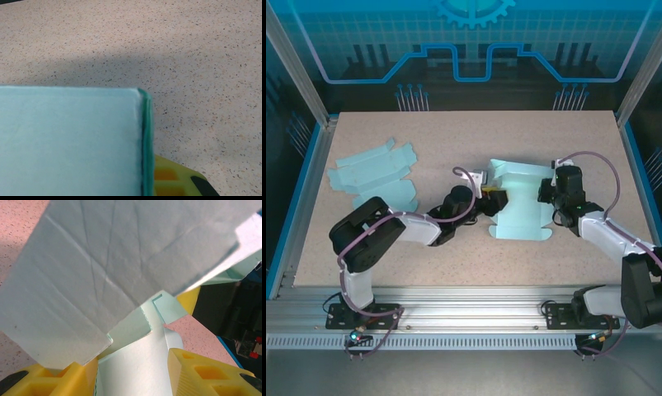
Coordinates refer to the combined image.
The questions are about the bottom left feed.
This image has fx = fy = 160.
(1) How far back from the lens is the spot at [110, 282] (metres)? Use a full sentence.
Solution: In this image, the depth of the spot at [110, 282] is roughly 0.053 m.
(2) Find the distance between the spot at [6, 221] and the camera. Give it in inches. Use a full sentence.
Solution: From the viewpoint of this photo, the spot at [6, 221] is 9.9 in away.
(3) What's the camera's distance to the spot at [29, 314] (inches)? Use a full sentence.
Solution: The distance between the lens and the spot at [29, 314] is 2.4 in.
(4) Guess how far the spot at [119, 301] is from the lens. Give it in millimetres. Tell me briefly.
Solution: The spot at [119, 301] sits 55 mm from the camera.
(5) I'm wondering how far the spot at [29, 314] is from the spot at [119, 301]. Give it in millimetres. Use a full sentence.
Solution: The vector from the spot at [119, 301] to the spot at [29, 314] has a length of 35 mm.
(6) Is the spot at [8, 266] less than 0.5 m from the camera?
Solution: Yes
